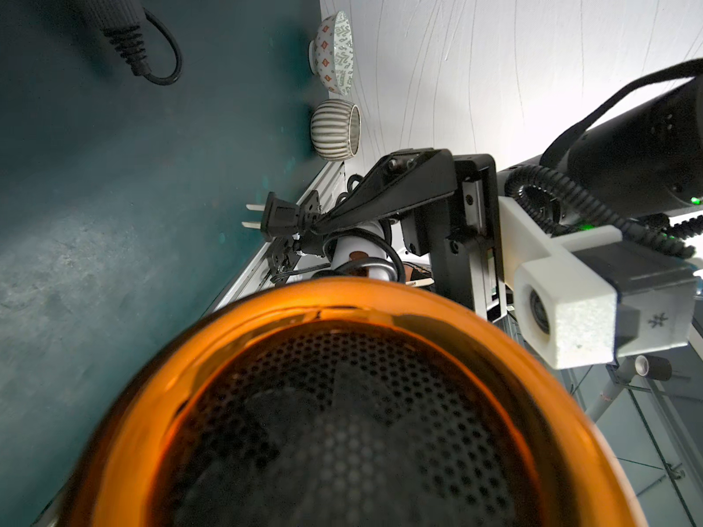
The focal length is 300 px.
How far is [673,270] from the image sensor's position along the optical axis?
0.096 meters

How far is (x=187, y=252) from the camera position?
28.1 centimetres

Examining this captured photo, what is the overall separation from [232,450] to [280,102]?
0.441 meters

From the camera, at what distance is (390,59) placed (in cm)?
58.8

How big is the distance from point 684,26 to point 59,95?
0.808m

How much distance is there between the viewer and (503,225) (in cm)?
15.6

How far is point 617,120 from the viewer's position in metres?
0.160

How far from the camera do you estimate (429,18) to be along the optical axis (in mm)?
537

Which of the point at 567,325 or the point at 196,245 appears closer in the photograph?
the point at 567,325

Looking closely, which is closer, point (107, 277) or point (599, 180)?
point (599, 180)

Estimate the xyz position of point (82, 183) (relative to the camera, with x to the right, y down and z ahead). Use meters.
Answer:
(-0.178, -0.050, 0.188)

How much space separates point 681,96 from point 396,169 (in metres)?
0.123

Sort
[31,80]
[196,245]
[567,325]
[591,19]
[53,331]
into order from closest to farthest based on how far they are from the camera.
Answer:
[567,325] → [31,80] → [53,331] → [196,245] → [591,19]

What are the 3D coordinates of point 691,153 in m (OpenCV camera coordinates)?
(0.145, -0.044, 0.131)

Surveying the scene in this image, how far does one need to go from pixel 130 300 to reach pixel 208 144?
15.6 cm

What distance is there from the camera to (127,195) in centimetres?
21.7

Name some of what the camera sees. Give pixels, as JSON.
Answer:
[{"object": "two-pronged plug", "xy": [275, 216]}]

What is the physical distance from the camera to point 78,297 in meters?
0.194
